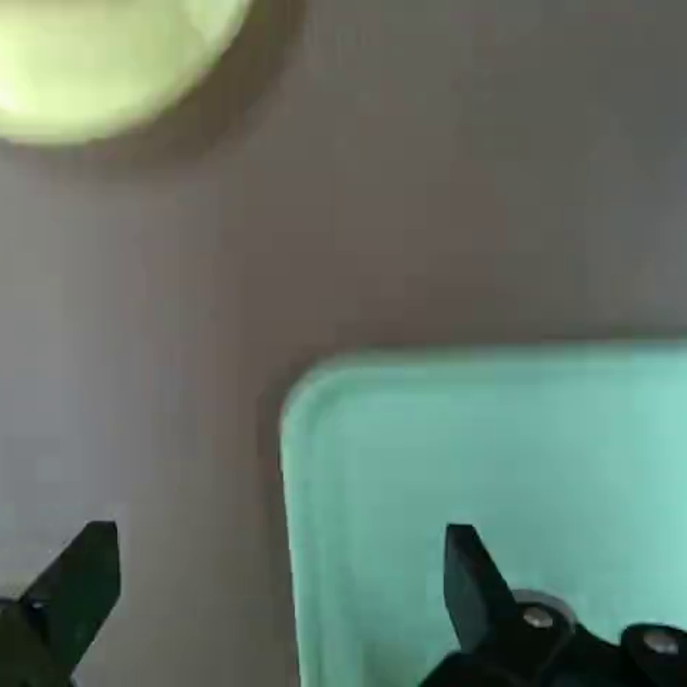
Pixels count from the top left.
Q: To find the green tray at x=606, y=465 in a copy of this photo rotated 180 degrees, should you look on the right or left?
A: left
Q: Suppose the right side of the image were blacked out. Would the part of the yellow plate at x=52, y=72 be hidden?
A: no
